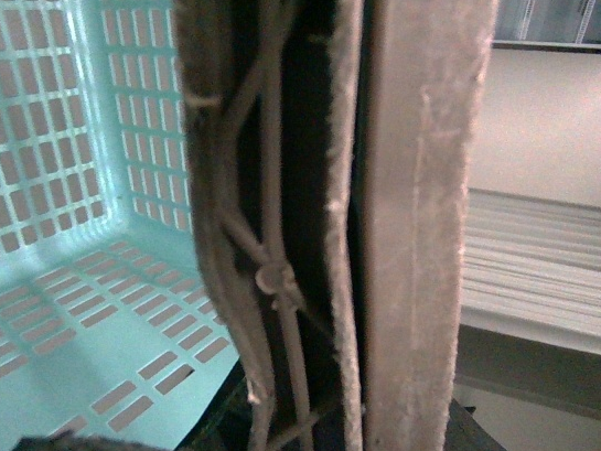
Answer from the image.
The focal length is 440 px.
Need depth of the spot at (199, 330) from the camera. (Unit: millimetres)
Estimated at 271 millimetres.
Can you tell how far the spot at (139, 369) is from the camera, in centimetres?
The camera is 24.5 centimetres from the spot at (139, 369).
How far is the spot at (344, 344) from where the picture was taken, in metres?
The camera is 0.072 metres from the spot at (344, 344).
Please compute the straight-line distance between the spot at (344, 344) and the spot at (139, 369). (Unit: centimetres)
My estimate is 21.0 centimetres.
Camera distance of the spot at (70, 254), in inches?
It's roughly 12.9 inches from the lens.
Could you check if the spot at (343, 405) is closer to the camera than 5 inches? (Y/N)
Y
